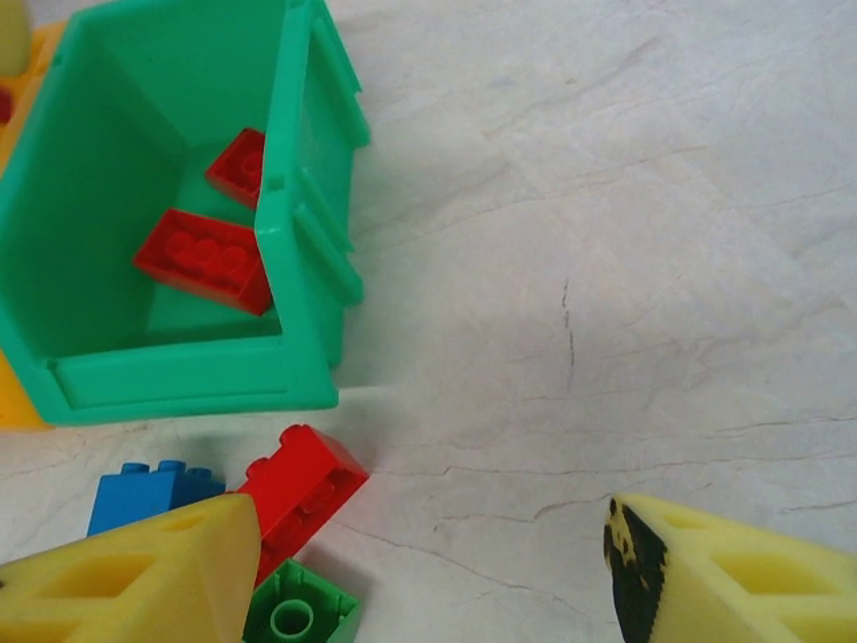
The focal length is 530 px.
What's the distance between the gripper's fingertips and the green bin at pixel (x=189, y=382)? ~128mm
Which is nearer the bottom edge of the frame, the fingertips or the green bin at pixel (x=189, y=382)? the fingertips
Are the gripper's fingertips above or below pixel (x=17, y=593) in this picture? above
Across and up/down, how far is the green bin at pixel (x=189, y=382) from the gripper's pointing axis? left by 85mm / down by 30mm
